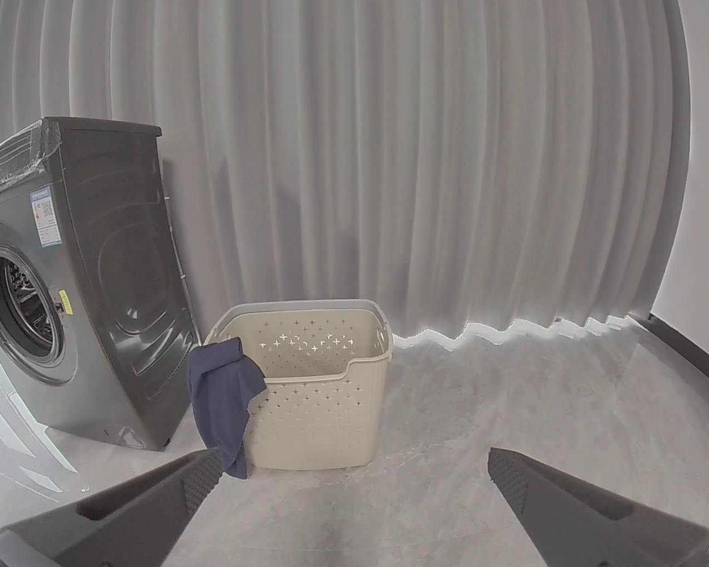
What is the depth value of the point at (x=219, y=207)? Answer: The point at (x=219, y=207) sits about 960 millimetres away.
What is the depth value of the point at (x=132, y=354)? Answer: The point at (x=132, y=354) sits about 570 millimetres away.
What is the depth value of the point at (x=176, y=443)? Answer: The point at (x=176, y=443) sits about 668 millimetres away.
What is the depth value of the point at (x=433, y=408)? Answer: The point at (x=433, y=408) sits about 825 millimetres away.
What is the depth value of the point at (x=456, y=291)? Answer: The point at (x=456, y=291) sits about 1079 millimetres away.
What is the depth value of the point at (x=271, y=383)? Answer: The point at (x=271, y=383) sits about 498 millimetres away.
